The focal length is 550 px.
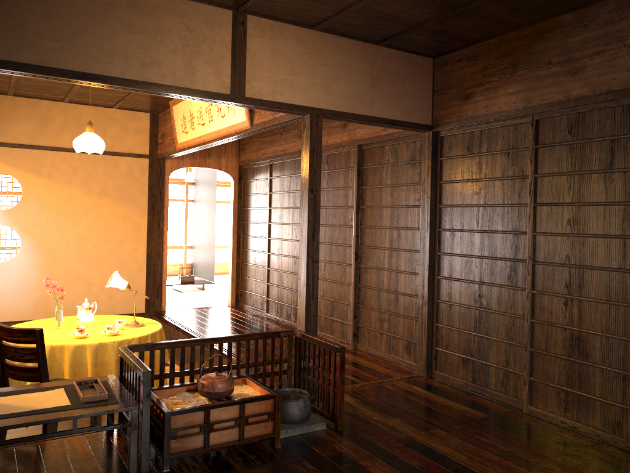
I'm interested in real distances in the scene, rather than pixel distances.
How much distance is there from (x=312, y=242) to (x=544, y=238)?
155 cm

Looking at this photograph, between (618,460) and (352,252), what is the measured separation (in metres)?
2.94

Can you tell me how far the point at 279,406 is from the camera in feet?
9.78

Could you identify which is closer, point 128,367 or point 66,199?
point 128,367

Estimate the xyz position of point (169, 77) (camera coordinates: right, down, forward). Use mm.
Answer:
(-884, -871, 3314)

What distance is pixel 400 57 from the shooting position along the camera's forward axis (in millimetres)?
4263

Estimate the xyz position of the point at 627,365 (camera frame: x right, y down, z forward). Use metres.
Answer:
(1.77, 0.82, 3.09)

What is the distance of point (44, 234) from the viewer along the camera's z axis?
647cm

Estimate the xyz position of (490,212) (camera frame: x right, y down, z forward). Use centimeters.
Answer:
(129, -6, 400)

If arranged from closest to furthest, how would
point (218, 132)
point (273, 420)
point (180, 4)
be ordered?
point (273, 420)
point (180, 4)
point (218, 132)

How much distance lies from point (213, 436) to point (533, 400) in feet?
6.97

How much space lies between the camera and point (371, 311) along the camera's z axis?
5187 millimetres

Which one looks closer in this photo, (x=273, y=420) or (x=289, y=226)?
(x=273, y=420)

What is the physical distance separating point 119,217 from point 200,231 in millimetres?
4450

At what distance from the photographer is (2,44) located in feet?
9.36

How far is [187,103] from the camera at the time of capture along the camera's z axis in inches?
231

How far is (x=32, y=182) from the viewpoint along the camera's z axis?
6.39 m

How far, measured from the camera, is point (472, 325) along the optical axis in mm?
4123

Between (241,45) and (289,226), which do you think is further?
(289,226)

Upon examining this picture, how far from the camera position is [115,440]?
304cm

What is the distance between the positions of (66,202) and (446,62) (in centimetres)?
475

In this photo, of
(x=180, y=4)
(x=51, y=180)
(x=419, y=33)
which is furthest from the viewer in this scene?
(x=51, y=180)

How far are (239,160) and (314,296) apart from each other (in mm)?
4255
